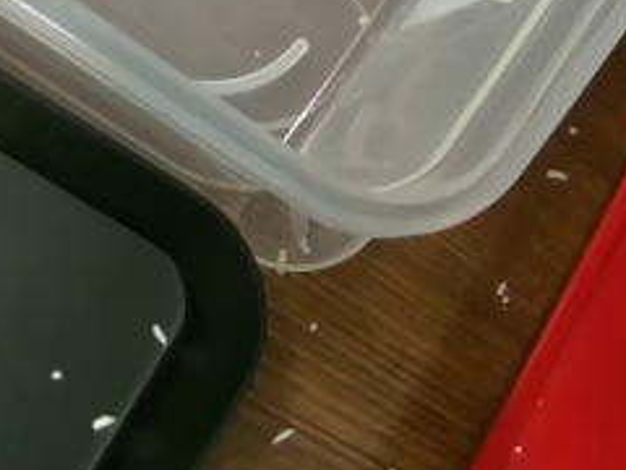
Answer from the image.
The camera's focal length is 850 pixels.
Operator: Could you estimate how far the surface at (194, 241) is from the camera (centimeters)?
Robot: It's about 18.7 centimeters away.
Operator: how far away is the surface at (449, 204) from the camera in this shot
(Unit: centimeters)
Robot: 10.2 centimeters or so.
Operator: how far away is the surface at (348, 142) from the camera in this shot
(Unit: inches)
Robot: It's about 7.9 inches away.
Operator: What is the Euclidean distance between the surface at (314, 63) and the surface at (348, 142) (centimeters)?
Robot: The distance is about 1.9 centimeters.
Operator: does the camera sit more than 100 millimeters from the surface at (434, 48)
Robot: yep
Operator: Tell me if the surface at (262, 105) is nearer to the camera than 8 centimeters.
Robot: nope
